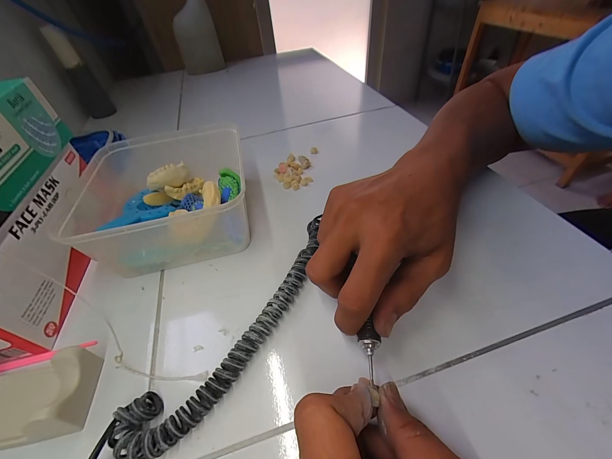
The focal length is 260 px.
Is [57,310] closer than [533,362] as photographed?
No

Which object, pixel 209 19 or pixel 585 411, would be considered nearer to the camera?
pixel 585 411

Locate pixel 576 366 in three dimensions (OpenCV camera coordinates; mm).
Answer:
(186, 94, 181)

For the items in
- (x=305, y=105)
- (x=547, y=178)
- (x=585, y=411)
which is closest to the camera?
(x=585, y=411)

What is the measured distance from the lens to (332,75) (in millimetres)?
842

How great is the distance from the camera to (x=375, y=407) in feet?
0.52

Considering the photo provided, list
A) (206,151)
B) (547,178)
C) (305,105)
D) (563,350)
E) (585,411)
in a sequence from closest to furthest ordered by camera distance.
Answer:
(585,411), (563,350), (206,151), (305,105), (547,178)

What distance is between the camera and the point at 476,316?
0.690ft

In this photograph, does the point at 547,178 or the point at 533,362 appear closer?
the point at 533,362

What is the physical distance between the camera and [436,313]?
0.699ft

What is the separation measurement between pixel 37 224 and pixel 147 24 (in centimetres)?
66.5

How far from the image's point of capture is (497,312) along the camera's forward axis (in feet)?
0.69

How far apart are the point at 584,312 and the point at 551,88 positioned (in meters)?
0.21

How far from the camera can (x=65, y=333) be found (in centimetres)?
22.7

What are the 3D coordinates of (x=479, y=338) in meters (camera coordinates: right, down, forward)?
(0.131, 0.082, 0.199)

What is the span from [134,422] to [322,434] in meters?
0.13

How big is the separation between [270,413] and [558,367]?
7.90 inches

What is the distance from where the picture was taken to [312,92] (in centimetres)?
88.1

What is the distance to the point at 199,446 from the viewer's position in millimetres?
170

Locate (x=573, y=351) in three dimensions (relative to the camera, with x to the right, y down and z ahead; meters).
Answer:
(0.190, 0.087, 0.187)

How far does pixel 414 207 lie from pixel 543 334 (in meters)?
0.14

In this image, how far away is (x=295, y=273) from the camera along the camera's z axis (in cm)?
23.3

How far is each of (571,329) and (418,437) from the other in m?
0.16
